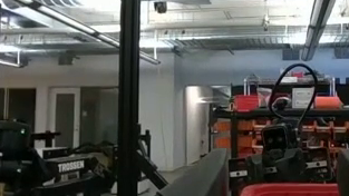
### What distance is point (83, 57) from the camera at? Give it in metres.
5.779 metres

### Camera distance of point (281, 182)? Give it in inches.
22.9 inches

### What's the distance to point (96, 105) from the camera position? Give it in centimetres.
561.1 centimetres

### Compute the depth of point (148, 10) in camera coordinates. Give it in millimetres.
4899 millimetres

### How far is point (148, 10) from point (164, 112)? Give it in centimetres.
160.5 centimetres

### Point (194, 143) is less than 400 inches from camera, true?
yes

